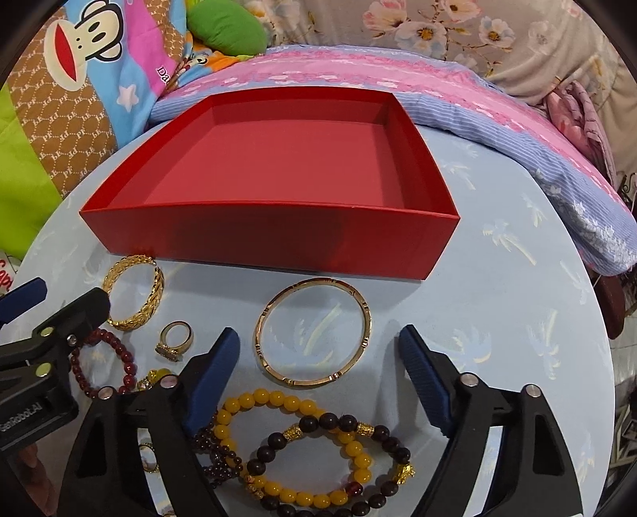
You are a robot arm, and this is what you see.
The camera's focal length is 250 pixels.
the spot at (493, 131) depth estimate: 24.8 cm.
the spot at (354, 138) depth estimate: 24.2 cm.
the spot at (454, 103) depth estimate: 30.7 cm.
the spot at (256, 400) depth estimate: 9.7 cm.
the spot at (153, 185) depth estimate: 19.3 cm.
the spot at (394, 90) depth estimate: 30.4 cm.
